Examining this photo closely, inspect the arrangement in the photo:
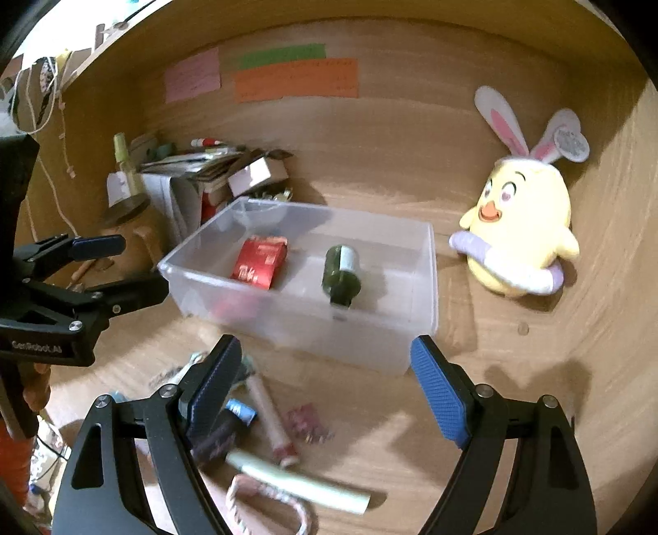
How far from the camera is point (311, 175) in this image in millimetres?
403

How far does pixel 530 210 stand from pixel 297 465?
0.323 metres

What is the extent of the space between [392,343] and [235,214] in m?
0.261

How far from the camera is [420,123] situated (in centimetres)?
30.2

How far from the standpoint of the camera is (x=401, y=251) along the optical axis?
1.012 feet

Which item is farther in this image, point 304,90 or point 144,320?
point 304,90

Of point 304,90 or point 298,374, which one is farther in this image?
point 304,90

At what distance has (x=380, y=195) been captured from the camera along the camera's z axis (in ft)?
1.282

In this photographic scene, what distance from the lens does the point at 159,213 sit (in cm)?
32.0

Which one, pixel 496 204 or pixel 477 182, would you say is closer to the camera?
pixel 496 204

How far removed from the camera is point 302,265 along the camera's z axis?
0.337 metres

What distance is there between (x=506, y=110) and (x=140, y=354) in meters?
0.539

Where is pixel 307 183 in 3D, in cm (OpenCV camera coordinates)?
(-2.9, -15.2, 41.3)

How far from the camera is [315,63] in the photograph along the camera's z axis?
0.922 feet

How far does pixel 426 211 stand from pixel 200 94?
46.3 cm

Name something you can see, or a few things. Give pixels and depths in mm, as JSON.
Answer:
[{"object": "glossy red packet", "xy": [259, 264], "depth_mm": 304}]

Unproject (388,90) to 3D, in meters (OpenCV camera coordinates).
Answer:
(0.091, -0.259, 0.285)

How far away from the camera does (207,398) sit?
0.230 feet
